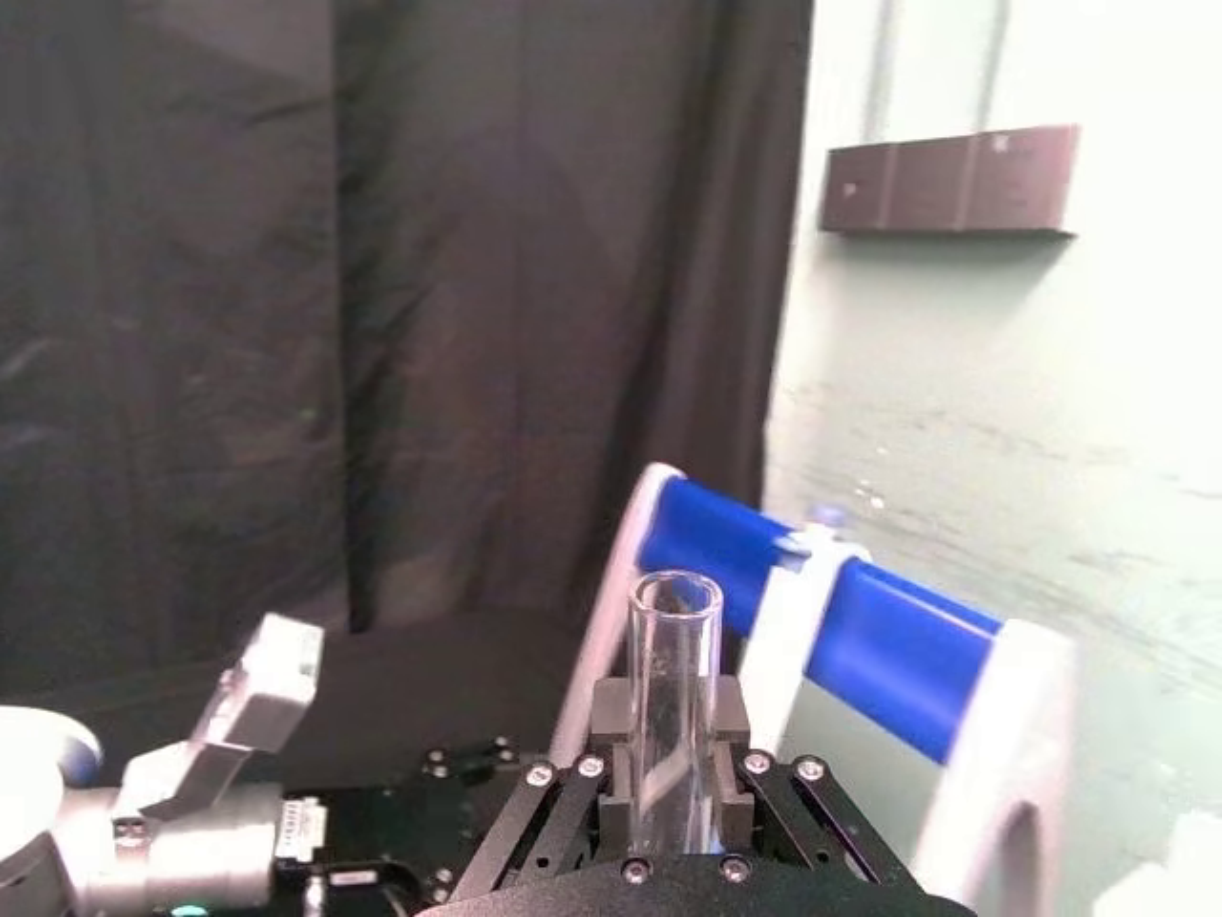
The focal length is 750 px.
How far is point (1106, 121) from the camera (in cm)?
61.2
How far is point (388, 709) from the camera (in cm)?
68.7
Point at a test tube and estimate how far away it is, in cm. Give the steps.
Position in the image: (676, 602)
Endpoints: (632, 712), (713, 715)
Apparent size = √((713 - 632)² + (715 - 712)²) = 81 px
Physical size ≈ 1.5 cm
Depth = focal length · physical size / apparent size = 750 · 1.5 / 81 = 13.9 cm
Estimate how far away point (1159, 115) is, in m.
0.583
